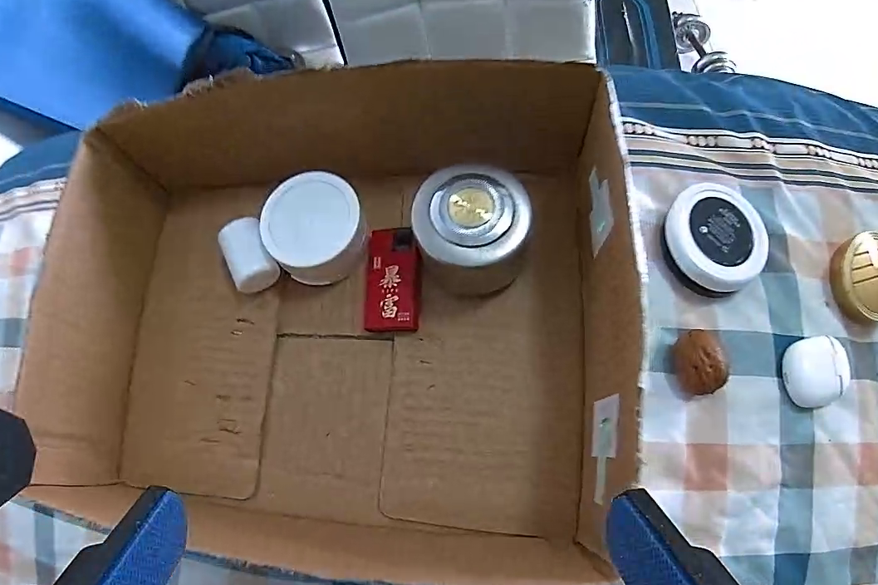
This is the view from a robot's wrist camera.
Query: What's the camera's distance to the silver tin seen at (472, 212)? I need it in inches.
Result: approx. 10.5in
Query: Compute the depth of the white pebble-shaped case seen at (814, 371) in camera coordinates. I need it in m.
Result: approx. 0.244m
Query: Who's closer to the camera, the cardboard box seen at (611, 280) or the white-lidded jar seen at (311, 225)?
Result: the cardboard box
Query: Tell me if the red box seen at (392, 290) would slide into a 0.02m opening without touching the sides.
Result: nope
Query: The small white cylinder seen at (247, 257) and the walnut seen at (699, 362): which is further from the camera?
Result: the small white cylinder
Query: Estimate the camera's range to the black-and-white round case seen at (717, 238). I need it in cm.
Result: approx. 26.9cm
